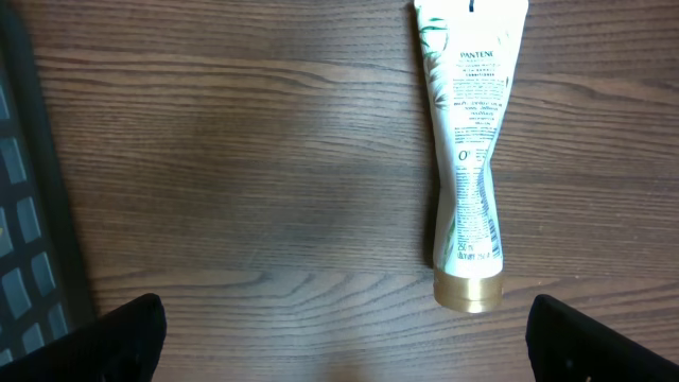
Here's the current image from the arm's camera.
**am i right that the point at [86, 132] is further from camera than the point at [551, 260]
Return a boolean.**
False

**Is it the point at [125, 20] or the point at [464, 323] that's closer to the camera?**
The point at [125, 20]

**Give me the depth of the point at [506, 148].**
About 10.3 in

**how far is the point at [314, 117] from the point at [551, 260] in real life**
About 9.0 in

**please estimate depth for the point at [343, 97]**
About 9.8 in

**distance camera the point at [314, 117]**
About 9.9 in

